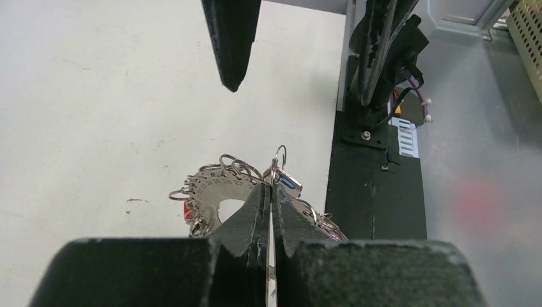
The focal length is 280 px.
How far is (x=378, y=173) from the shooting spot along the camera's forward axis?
0.386 meters

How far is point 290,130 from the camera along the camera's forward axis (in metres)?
0.416

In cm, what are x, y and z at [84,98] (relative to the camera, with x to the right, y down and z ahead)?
(-28.9, -8.7, 41.6)

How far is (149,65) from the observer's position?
46.2 cm

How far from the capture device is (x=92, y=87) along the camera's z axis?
0.429 metres

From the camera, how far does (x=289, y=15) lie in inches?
22.40

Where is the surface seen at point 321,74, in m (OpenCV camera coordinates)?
(0.081, -0.142, 0.484)

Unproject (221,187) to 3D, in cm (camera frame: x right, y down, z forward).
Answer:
(-3.5, 2.1, 18.1)

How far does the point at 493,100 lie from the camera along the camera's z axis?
48.5 centimetres

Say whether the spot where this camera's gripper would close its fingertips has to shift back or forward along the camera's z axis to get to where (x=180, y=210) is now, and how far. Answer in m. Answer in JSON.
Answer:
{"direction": "forward", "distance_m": 0.189}

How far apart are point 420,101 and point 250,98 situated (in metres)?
0.285

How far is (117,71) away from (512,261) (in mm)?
621

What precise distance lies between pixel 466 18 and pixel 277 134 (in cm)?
51.6

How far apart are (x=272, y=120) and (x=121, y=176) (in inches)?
8.67

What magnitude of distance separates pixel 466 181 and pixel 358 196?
167mm

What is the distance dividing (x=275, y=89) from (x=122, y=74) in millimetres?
250

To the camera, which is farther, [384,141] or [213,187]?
[384,141]

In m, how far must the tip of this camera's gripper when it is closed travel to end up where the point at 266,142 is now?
0.254

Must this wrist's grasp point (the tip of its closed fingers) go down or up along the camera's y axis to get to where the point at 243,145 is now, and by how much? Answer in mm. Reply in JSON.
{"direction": "up", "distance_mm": 33}

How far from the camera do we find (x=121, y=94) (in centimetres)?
42.6

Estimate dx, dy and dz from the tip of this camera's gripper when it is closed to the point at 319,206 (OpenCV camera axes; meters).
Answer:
(0.059, 0.046, 0.205)

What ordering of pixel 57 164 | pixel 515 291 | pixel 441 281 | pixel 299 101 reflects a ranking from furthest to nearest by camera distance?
pixel 299 101 → pixel 57 164 → pixel 515 291 → pixel 441 281

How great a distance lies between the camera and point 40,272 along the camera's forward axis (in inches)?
11.50

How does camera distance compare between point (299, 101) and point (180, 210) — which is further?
point (299, 101)

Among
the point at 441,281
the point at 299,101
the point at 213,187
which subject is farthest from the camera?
the point at 299,101

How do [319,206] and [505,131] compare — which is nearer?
[319,206]

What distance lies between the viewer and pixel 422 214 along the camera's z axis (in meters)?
0.358
